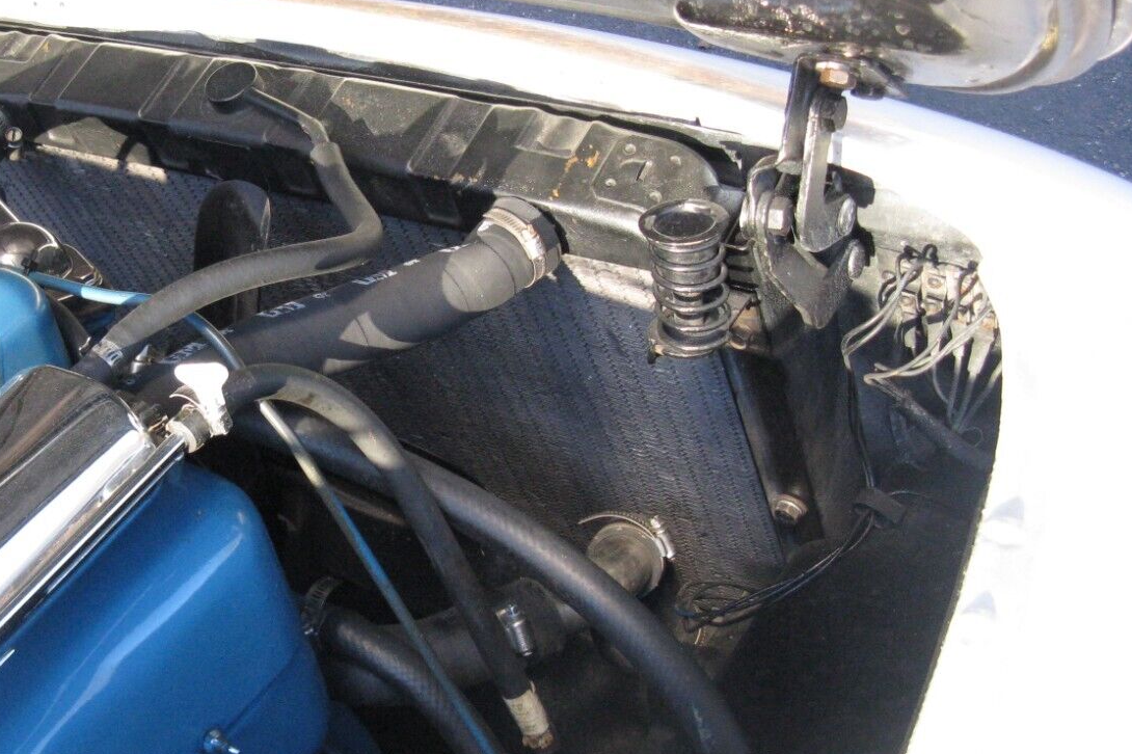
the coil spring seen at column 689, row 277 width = 1.7in
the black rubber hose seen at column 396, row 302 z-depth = 43.9in
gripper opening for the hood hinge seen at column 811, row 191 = 2.5in
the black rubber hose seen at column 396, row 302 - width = 2.1in
